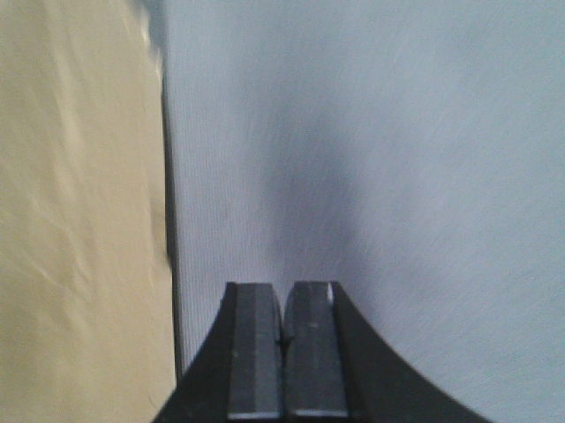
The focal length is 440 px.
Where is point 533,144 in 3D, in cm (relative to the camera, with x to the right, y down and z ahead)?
(15.8, -3.4, 27.7)

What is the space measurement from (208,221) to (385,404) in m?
0.244

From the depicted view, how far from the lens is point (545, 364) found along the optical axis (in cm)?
25.2

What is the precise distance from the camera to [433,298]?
265 mm

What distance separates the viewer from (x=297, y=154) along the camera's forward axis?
0.293 meters

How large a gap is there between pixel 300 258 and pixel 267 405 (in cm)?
20.4

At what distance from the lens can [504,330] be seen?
0.846 feet

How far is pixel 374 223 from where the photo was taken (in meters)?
0.277

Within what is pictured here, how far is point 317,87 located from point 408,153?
0.076 m

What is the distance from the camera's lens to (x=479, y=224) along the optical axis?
27.2 cm

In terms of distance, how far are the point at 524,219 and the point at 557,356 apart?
80 mm

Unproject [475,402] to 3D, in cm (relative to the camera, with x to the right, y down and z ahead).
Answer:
(11.0, 11.7, 25.2)

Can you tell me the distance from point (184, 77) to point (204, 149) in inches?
2.41

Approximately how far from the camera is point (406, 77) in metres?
0.292

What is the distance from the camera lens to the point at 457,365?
256mm

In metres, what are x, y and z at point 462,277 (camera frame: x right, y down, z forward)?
(0.109, 0.048, 0.266)

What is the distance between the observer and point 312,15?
309mm

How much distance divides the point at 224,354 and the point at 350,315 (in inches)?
1.13
